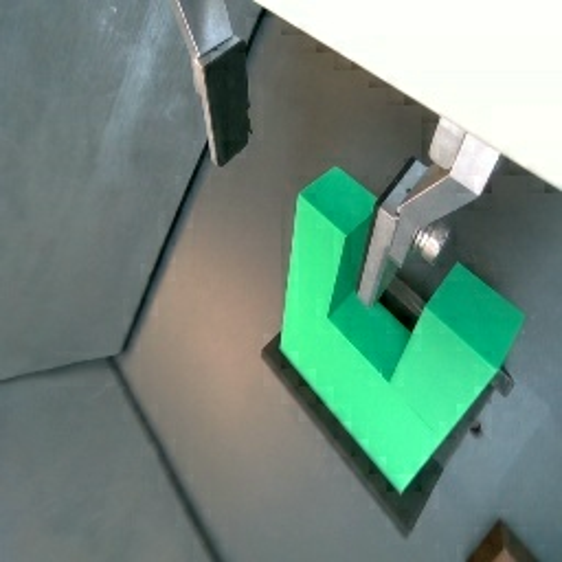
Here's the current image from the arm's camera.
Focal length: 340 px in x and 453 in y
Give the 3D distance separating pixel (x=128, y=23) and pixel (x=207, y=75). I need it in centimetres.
20.9 centimetres.
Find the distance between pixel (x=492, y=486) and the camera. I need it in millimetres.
198 millimetres.
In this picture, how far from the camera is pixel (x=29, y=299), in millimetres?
334 millimetres.
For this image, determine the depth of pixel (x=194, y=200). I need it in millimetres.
329 millimetres.
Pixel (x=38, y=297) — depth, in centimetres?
33.5 centimetres.
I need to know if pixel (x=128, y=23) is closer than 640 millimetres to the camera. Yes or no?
Yes.
